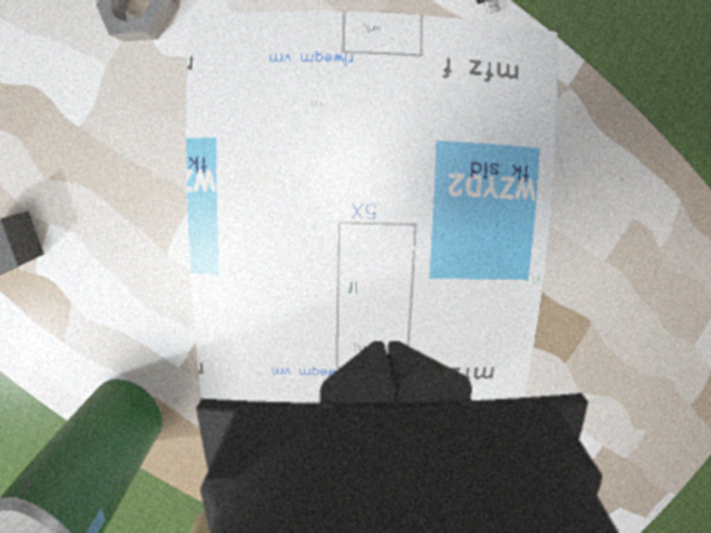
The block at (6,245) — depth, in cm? 22.9 centimetres.
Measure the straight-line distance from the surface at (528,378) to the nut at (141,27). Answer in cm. 31.0 centimetres.
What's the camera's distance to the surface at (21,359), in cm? 28.0 centimetres.
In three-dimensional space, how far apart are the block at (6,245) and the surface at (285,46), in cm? 19.8 centimetres.
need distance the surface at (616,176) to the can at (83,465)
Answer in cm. 34.0 centimetres.
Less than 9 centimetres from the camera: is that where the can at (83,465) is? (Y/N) N.
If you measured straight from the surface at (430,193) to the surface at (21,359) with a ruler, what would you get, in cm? 30.1 centimetres.
